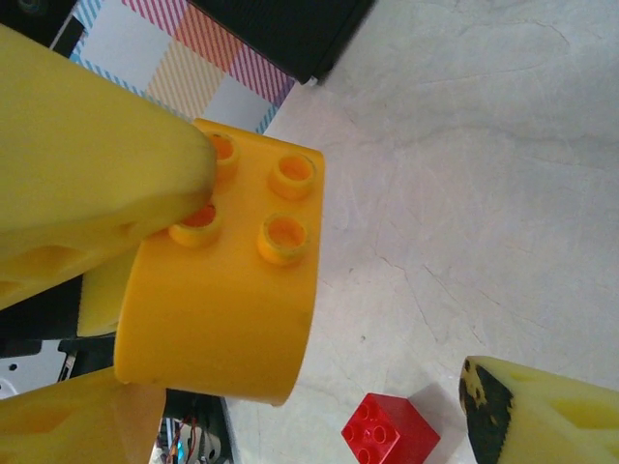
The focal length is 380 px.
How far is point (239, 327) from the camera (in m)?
0.062
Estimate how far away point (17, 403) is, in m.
0.069
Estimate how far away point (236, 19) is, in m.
0.404
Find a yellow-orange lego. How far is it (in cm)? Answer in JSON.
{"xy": [222, 285], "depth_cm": 6.2}
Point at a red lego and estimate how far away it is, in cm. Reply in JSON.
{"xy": [385, 432], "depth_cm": 20.3}
